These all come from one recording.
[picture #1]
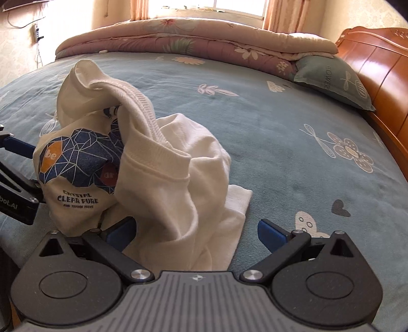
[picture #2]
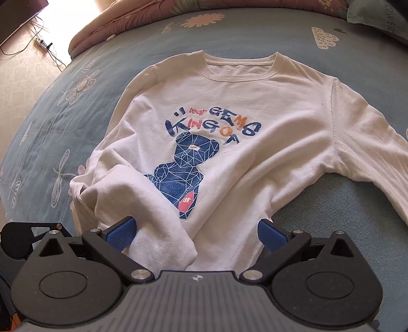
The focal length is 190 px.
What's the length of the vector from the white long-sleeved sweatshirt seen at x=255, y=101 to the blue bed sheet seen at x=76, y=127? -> 41.7 cm
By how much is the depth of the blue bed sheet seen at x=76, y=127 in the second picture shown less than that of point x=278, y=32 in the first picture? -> 124.7 cm
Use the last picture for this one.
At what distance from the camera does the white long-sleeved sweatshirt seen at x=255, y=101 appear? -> 25.5 cm
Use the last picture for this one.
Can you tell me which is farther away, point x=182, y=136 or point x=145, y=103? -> point x=145, y=103
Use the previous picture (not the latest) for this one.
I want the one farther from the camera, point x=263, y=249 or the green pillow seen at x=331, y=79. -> the green pillow seen at x=331, y=79
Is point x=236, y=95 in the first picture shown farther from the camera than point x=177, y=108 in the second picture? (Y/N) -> Y
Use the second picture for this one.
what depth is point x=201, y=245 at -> 19.3 cm
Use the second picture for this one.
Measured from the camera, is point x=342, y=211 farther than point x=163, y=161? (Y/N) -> N
